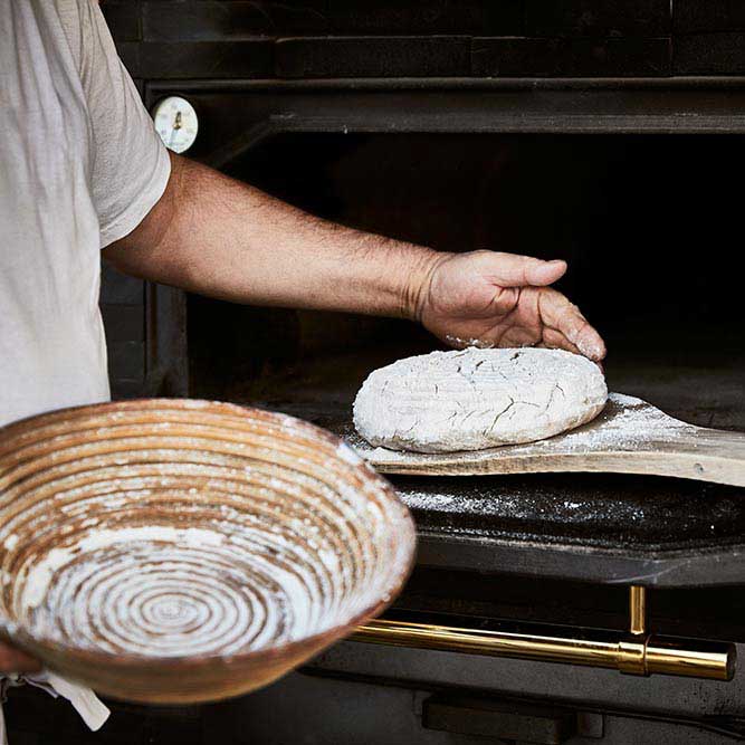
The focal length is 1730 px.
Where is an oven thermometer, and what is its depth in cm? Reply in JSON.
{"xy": [175, 123], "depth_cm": 195.8}
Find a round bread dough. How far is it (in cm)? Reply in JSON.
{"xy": [477, 399], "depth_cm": 160.9}
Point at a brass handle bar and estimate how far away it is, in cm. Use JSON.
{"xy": [566, 646], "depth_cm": 159.0}
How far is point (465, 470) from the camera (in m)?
1.610
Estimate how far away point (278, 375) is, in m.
2.156
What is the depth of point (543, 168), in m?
2.474
